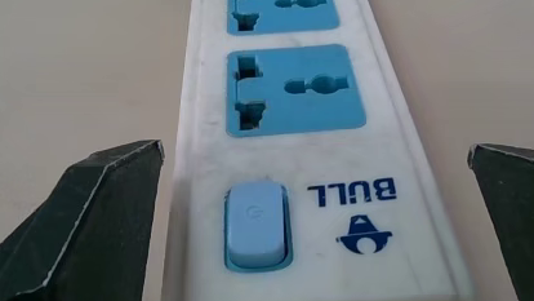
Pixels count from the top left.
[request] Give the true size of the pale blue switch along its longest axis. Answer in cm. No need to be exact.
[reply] approximately 2 centimetres
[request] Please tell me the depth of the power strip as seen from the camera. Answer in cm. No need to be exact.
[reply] approximately 11 centimetres
